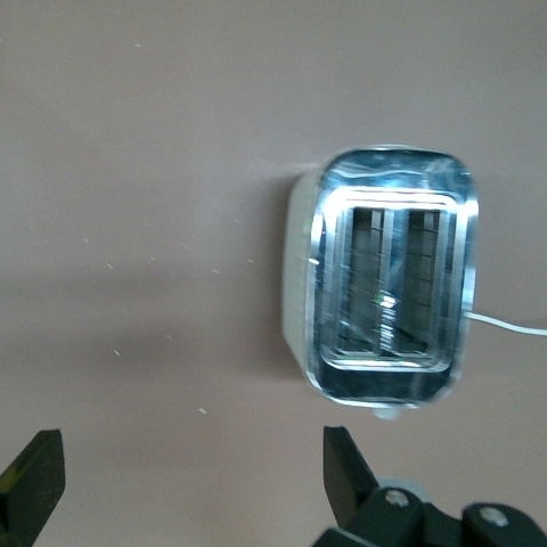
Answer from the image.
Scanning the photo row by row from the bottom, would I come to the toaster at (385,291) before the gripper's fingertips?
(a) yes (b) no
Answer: (b)
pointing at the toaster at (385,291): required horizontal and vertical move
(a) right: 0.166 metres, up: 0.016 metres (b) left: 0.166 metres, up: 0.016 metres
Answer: (a)
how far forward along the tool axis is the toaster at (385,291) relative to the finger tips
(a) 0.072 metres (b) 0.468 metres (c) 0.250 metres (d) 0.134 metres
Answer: (c)
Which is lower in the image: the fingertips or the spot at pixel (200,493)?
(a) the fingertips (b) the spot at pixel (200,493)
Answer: (b)
